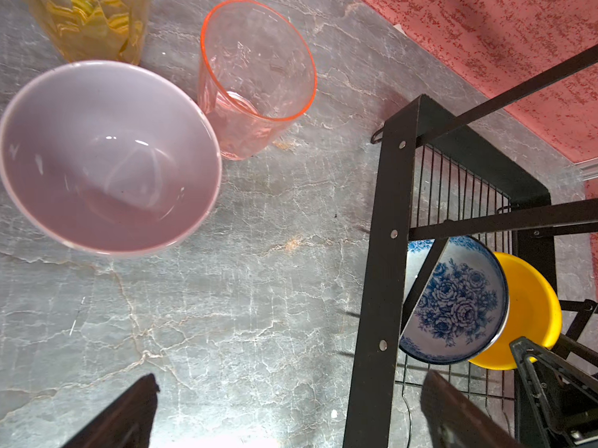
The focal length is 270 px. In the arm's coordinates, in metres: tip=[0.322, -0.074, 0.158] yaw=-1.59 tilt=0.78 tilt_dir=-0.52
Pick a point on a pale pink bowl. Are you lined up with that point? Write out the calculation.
Pale pink bowl: at (108, 152)
Going straight down, the gripper lands at: (210, 336)
Offset right in the image ≈ -0.087 m
Offset up in the image ≈ 0.136 m
Image right, in the arm's axes = (cos(yaw), sin(yaw)) = (cos(-1.59), sin(-1.59)) = (-0.019, -1.000)
Image up, in the arm's axes = (-sin(yaw), cos(yaw)) = (1.000, -0.019)
Move = offset right * image right + offset up * image up = -0.087 * (-0.019, -1.000) + 0.136 * (1.000, -0.019) = (0.138, 0.084) m
New position = tip + move = (0.322, -0.074) + (0.138, 0.084) = (0.460, 0.010) m
Distance to move = sqrt(0.138^2 + 0.084^2) = 0.162 m
Lined up (within 0.02 m)? 0.162 >= 0.02, so no
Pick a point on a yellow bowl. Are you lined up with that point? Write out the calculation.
Yellow bowl: at (534, 321)
Going straight down, the gripper lands at: (210, 336)
Offset right in the image ≈ 0.296 m
Offset up in the image ≈ 0.005 m
Image right, in the arm's axes = (cos(yaw), sin(yaw)) = (cos(-1.59), sin(-1.59)) = (-0.019, -1.000)
Image up, in the arm's axes = (-sin(yaw), cos(yaw)) = (1.000, -0.019)
Move = offset right * image right + offset up * image up = 0.296 * (-0.019, -1.000) + 0.005 * (1.000, -0.019) = (-0.001, -0.296) m
New position = tip + move = (0.322, -0.074) + (-0.001, -0.296) = (0.321, -0.370) m
Distance to move = sqrt((-0.001)^2 + (-0.296)^2) = 0.296 m
Lined up (within 0.02 m)? 0.296 >= 0.02, so no
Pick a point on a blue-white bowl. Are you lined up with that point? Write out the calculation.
Blue-white bowl: at (468, 308)
Going straight down, the gripper lands at: (210, 336)
Offset right in the image ≈ 0.227 m
Offset up in the image ≈ 0.017 m
Image right, in the arm's axes = (cos(yaw), sin(yaw)) = (cos(-1.59), sin(-1.59)) = (-0.019, -1.000)
Image up, in the arm's axes = (-sin(yaw), cos(yaw)) = (1.000, -0.019)
Move = offset right * image right + offset up * image up = 0.227 * (-0.019, -1.000) + 0.017 * (1.000, -0.019) = (0.013, -0.227) m
New position = tip + move = (0.322, -0.074) + (0.013, -0.227) = (0.335, -0.301) m
Distance to move = sqrt(0.013^2 + (-0.227)^2) = 0.227 m
Lined up (within 0.02 m)? 0.227 >= 0.02, so no
